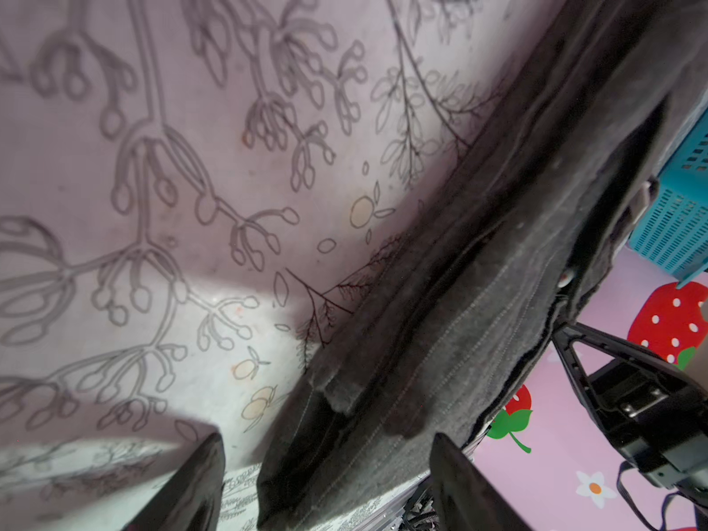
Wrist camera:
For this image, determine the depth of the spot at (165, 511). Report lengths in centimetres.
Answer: About 6.0 centimetres
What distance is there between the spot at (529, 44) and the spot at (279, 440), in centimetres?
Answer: About 13.6 centimetres
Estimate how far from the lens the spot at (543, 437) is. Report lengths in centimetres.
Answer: About 67.8 centimetres
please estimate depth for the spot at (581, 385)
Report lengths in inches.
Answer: About 9.8 inches
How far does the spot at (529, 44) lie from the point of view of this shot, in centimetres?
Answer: About 8.9 centimetres
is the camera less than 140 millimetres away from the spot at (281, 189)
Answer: Yes
